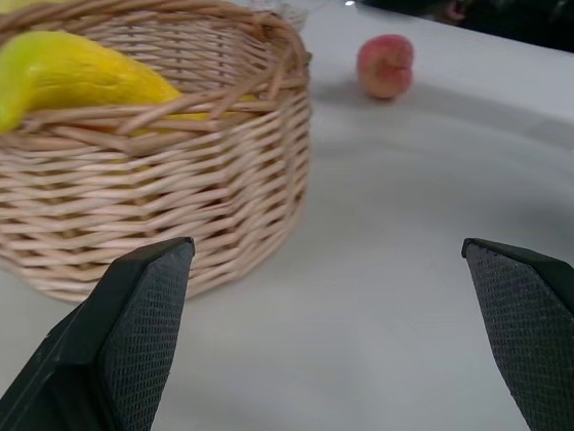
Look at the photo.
Relative to the camera, the spot at pixel 29,119 sits at a depth of 144 mm.
How much farther the peach at 383,66 is than the spot at pixel 112,208 from the camera: 220 mm.
The distance from the camera to the spot at pixel 134,398 is 68 mm.
The camera sees the spot at pixel 137,190 at a depth of 163 mm.
The Euclidean distance from the peach at 383,66 to the spot at pixel 137,190 measures 301 mm.
The vector from the spot at pixel 29,119 to the spot at pixel 112,208 has a length of 43 mm.
The spot at pixel 290,121 appears at a camera distance of 199 mm.
